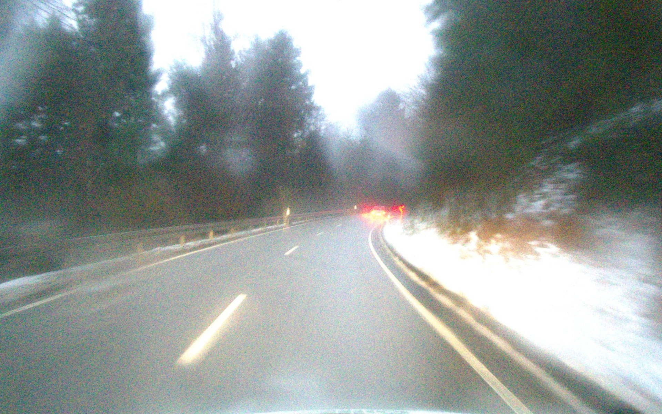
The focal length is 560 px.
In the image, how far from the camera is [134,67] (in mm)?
19665

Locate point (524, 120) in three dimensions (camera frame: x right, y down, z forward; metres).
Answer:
(5.88, -2.47, 17.40)

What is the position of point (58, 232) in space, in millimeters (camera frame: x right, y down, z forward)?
(-9568, 954, 19183)

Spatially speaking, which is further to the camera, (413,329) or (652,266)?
(652,266)

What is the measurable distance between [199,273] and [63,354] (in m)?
6.27

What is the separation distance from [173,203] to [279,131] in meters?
30.1

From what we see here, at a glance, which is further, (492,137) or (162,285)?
(492,137)

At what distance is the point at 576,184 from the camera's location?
14.2 meters

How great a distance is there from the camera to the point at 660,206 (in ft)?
38.1

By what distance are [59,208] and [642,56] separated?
18.9 metres

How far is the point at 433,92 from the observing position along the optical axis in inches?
1468

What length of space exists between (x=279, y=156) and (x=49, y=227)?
36655 millimetres

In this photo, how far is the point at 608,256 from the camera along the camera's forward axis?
1039 centimetres

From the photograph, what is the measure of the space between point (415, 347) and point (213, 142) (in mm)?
40746

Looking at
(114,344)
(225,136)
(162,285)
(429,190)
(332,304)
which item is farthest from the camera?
(225,136)

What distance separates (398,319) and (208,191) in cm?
3536

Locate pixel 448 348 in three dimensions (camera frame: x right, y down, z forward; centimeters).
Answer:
(126, 156, 628)

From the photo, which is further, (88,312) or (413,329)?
(88,312)

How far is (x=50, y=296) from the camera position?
876 centimetres

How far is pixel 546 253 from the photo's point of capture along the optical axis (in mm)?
12054

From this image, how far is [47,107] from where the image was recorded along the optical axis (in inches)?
764

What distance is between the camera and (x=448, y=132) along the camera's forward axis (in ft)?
130

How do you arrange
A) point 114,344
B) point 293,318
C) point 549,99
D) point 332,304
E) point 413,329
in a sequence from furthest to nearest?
point 549,99 → point 332,304 → point 293,318 → point 413,329 → point 114,344
